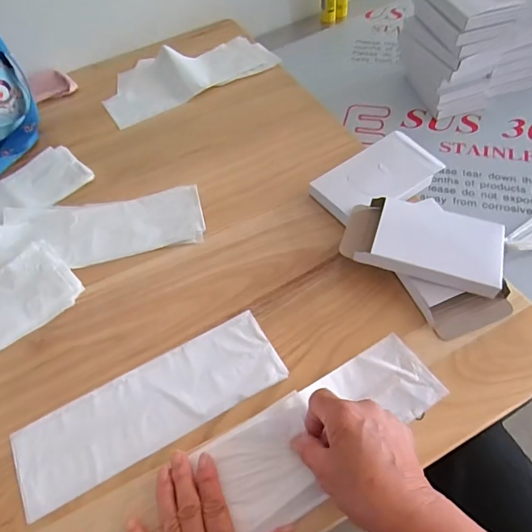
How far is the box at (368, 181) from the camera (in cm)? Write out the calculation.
Endpoints: (327, 210), (426, 150)
Actual size ≈ 14.4 cm
Size in the image = √((426 − 327)² + (210 − 150)²) = 116 px
Focal length ≈ 440 px
Depth = focal length × actual size ÷ size in the image = 440 × 14.4 ÷ 116 = 54.6 cm
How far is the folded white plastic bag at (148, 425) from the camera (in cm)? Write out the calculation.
Endpoints: (18, 480), (267, 338)
Actual size ≈ 27.2 cm
Size in the image = √((267 − 18)² + (480 − 338)²) = 287 px
Depth = focal length × actual size ÷ size in the image = 440 × 27.2 ÷ 287 = 41.7 cm
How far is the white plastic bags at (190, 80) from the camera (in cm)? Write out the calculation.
Endpoints: (104, 106), (258, 43)
Actual size ≈ 26.8 cm
Size in the image = √((258 − 104)² + (106 − 43)²) = 166 px
Depth = focal length × actual size ÷ size in the image = 440 × 26.8 ÷ 166 = 71.0 cm
